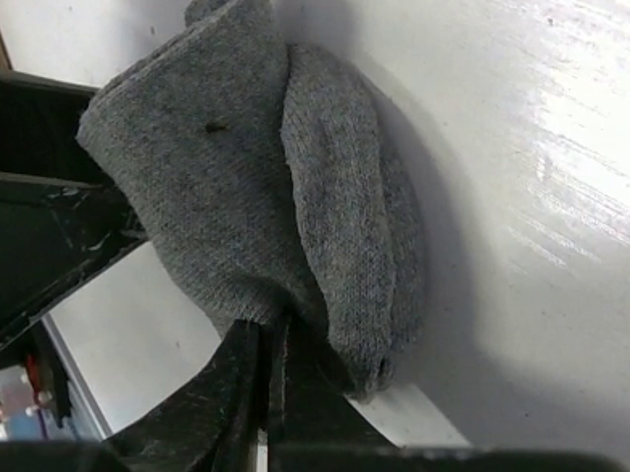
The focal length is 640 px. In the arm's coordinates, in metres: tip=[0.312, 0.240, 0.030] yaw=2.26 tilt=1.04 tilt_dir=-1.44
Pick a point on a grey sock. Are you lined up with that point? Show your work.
Grey sock: at (258, 236)
Where the gripper would land if lowered vertically: (343, 304)
Error right in the image ≈ 0.001 m
Error up in the image ≈ 0.025 m
Image right, in the arm's axes = (cos(yaw), sin(yaw)) = (cos(2.26), sin(2.26)) = (-0.636, 0.772)
Image up, in the arm's axes = (-sin(yaw), cos(yaw)) = (-0.772, -0.636)
Move = error right * image right + error up * image up = 0.001 * (-0.636, 0.772) + 0.025 * (-0.772, -0.636) = (-0.020, -0.015) m
Target = tip + move = (0.312, 0.240) + (-0.020, -0.015) = (0.292, 0.225) m
Distance to move = sqrt((-0.020)^2 + (-0.015)^2) = 0.025 m
Lined up (within 0.02 m)? 0.025 >= 0.02, so no
